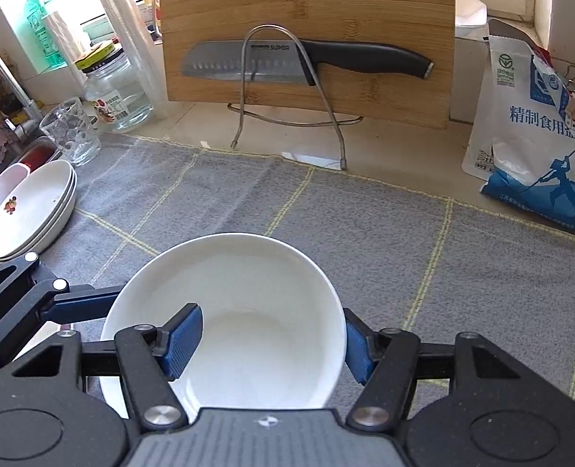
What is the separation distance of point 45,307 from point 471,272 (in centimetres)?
28.8

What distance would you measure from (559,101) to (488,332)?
210mm

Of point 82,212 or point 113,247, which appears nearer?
point 113,247

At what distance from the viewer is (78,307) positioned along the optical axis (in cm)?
14.9

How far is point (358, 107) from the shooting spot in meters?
0.32

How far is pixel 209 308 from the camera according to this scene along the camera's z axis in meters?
0.16

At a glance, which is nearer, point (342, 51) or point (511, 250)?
point (511, 250)

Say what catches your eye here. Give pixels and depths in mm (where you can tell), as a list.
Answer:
- bamboo cutting board (309, 10): 292 mm
- salt bag (531, 139): 245 mm
- knife (303, 60): 311 mm
- glass (68, 131)

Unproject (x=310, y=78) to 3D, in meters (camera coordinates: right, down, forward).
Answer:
(0.023, -0.150, 0.319)

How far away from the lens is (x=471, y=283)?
9.81 inches

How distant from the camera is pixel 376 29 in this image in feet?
0.89

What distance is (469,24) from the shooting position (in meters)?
0.27

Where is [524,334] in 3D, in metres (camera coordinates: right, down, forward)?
(0.177, 0.075, 0.211)

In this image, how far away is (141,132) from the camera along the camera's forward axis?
516 mm

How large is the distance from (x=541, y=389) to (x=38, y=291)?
0.19 meters

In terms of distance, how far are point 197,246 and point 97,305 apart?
0.06 m

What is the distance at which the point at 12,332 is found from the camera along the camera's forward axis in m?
0.12

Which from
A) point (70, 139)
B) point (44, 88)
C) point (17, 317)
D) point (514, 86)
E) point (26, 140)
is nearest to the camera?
point (17, 317)
